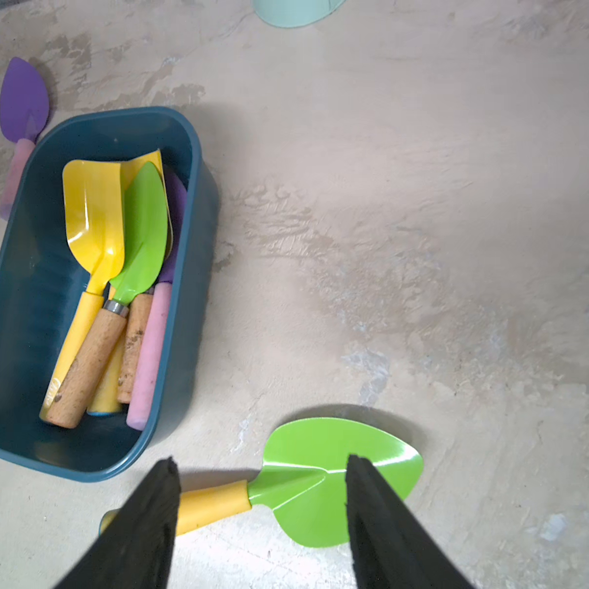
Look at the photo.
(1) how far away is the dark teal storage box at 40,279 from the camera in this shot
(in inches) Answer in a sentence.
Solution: It's about 11.4 inches away.
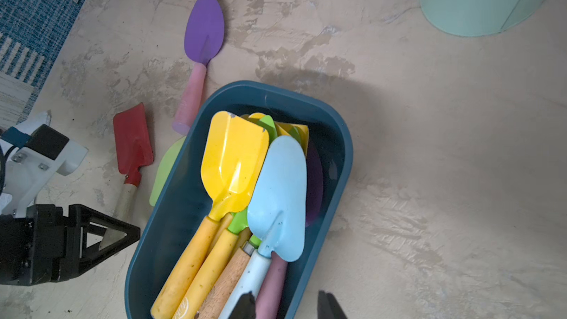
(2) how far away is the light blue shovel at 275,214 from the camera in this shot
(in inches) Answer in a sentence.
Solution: It's about 8.3 inches away.
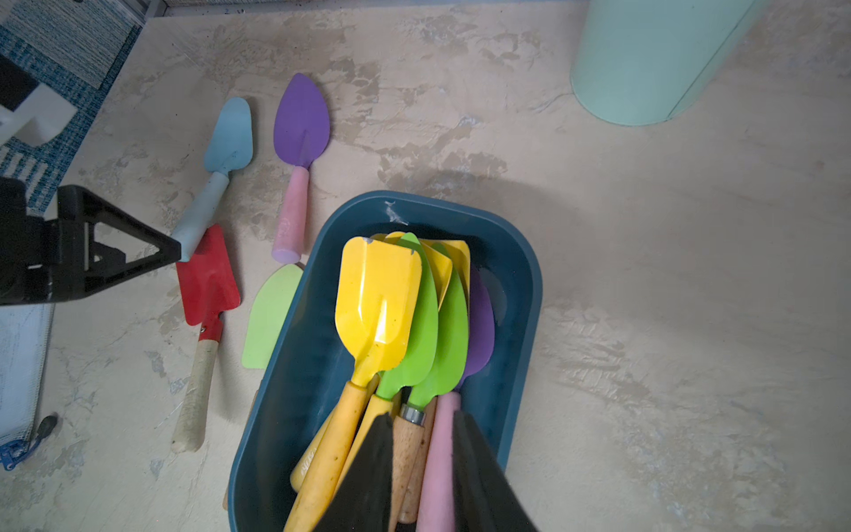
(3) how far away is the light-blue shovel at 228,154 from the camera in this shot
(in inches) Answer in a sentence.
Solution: It's about 14.2 inches away.
